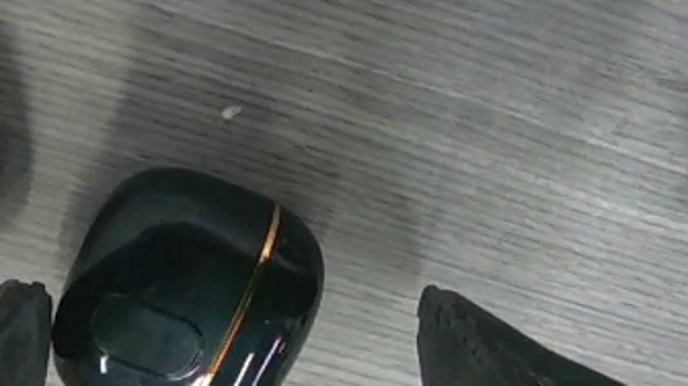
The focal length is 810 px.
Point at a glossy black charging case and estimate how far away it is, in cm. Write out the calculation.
Position in the image: (192, 298)
Edge pixels: (77, 262), (298, 350)
Apparent size = sqrt((298 - 77)^2 + (350 - 262)^2) = 238 px
Actual size: about 4.2 cm
Depth = focal length * actual size / apparent size = 810 * 4.2 / 238 = 14.3 cm
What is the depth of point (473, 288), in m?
0.159
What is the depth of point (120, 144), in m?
0.149
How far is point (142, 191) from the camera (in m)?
0.140
